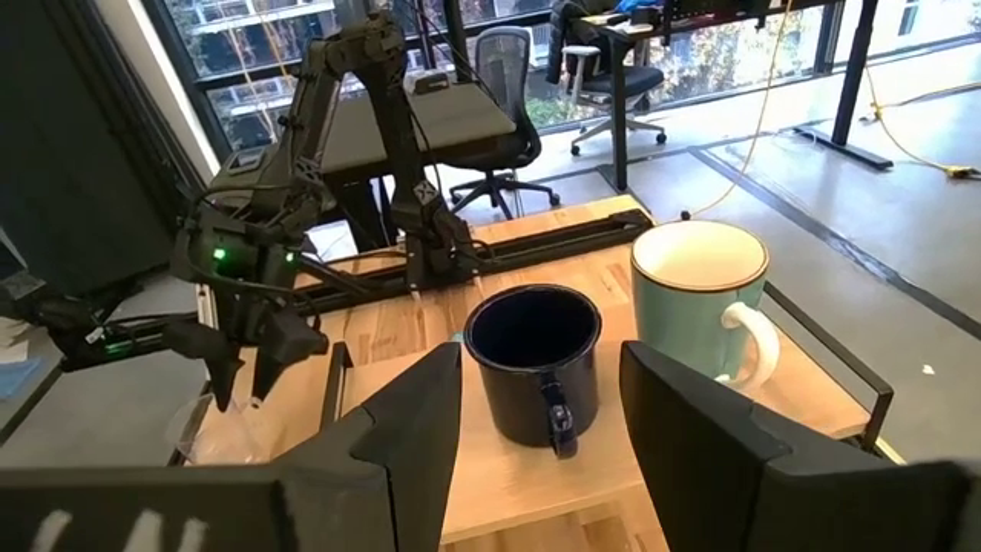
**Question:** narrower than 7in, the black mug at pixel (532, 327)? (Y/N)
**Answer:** Y.

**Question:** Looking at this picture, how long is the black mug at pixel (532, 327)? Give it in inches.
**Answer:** 4.9

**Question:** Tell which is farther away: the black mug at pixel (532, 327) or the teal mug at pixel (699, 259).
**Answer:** black mug

